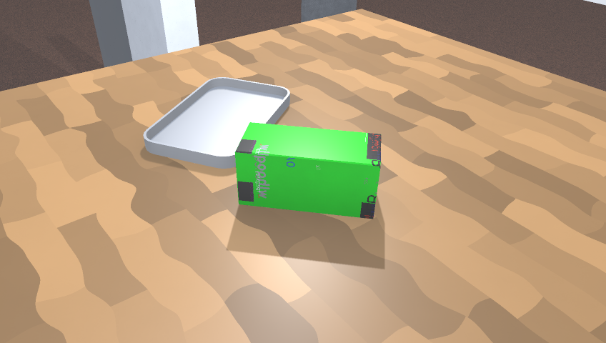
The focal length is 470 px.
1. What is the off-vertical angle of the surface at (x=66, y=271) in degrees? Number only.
90
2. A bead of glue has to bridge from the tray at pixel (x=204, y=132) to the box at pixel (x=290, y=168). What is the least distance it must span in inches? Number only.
0.6
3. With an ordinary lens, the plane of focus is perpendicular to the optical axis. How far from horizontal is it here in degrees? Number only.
55
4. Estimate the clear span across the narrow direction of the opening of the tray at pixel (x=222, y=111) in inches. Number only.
3.5
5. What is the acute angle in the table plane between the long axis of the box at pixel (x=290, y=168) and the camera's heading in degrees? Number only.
83
